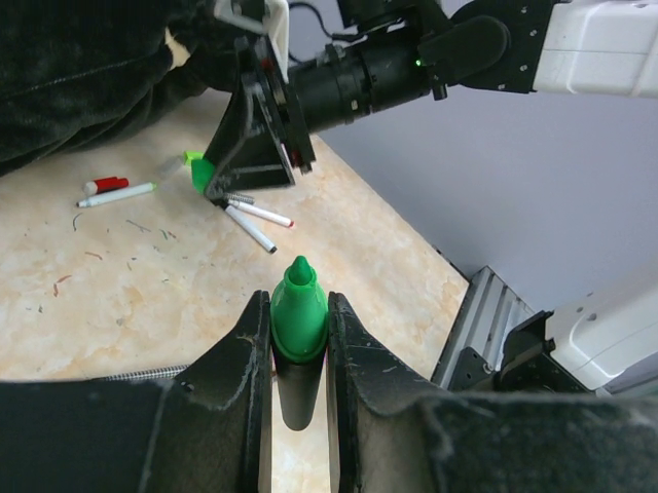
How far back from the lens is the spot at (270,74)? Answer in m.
I'd estimate 0.313 metres.
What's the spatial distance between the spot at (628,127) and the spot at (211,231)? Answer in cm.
roughly 55.1 centimetres
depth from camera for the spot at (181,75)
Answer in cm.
Its depth is about 42.3 centimetres.
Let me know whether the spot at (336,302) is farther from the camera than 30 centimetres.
Nope
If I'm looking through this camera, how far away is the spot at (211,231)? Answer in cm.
The depth is 46.1 centimetres.
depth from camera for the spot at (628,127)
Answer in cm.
Roughly 59.9 centimetres from the viewpoint.
